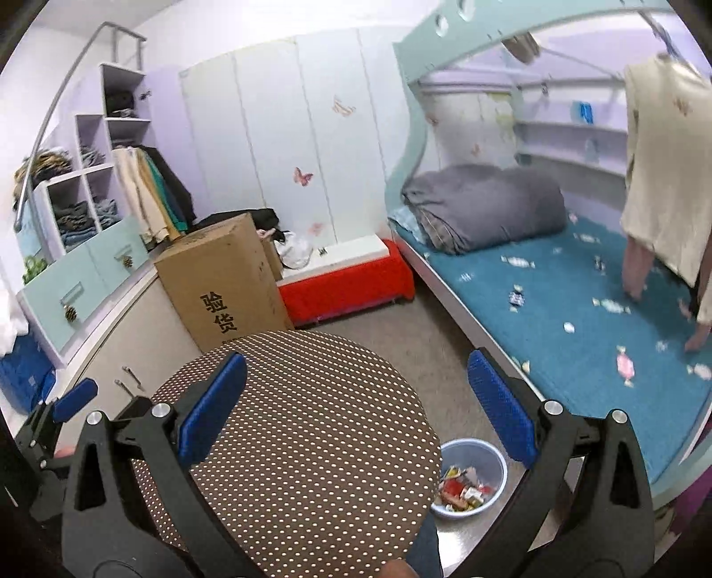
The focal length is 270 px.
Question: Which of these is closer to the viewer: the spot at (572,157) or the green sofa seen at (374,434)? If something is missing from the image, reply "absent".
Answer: absent

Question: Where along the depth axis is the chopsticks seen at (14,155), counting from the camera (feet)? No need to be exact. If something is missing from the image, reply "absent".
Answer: absent

Question: Straight-line distance, the spot at (405,252) to the bed seen at (579,320) (feet)? No need to be exact. If something is missing from the image, reply "absent".
Answer: ~4 ft

Question: Given the spot at (460,183) and the box seen at (223,285), return the one closer to the camera. If something is missing from the image, reply "absent".
Answer: The box seen at (223,285) is the nearer one.

Question: When you look at this picture and think about how far things are from the camera, which would you say is nearer, the bin or the spot at (301,42)? If something is missing from the image, reply "absent".
Answer: The nearer one is the bin.

Question: At which pixel can you see the table, and how far away, in feet? If something is missing from the image, reply "absent".
Answer: (303,445), 1 ft

